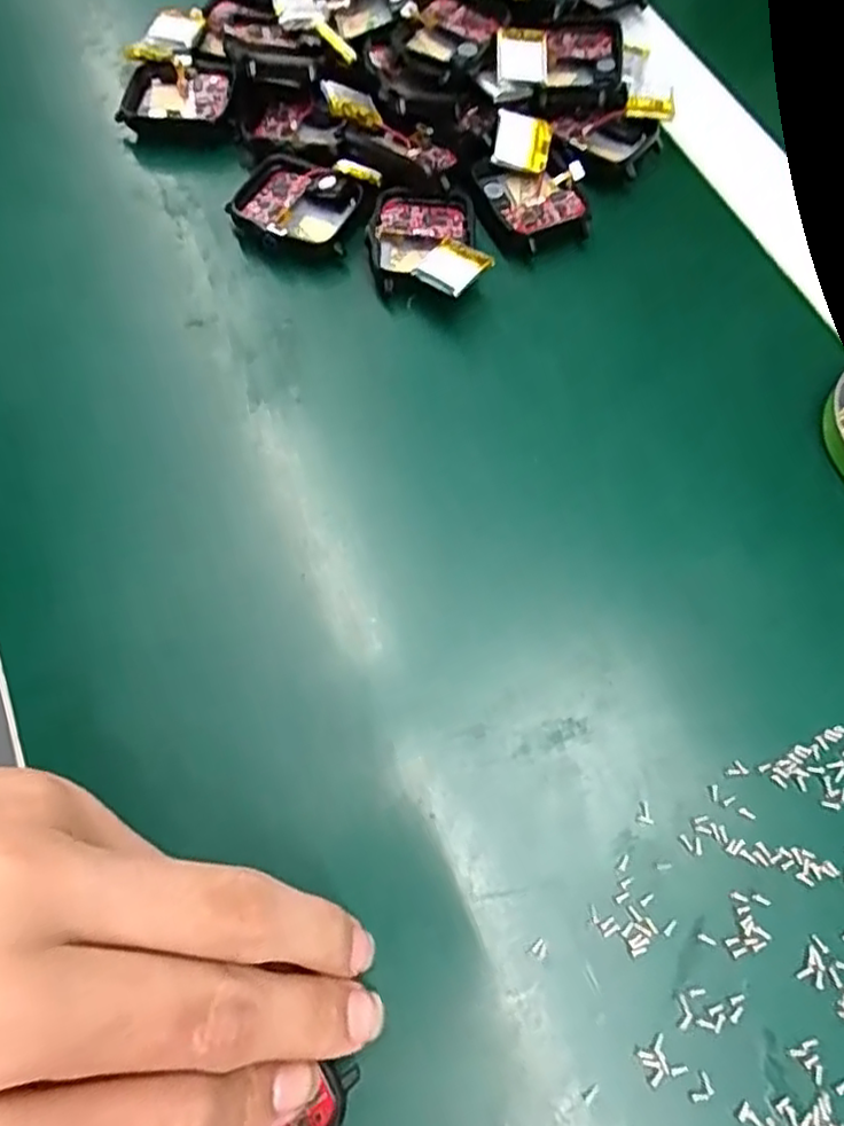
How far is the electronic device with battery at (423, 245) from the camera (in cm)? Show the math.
Opposite edges: (369, 258), (492, 258)
True size ~ 4.4 cm
Size in the image = 492 - 369 = 123 px
Focal length ~ 700 px
Distance from the camera = focal length * true size / size in the image = 700 * 4.4 / 123 = 25.0 cm
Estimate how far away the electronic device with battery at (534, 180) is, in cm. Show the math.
Opposite edges: (526, 114), (526, 257)
True size ~ 5.3 cm
Size in the image = 257 - 114 = 143 px
Distance from the camera = focal length * true size / size in the image = 700 * 5.3 / 143 = 25.9 cm
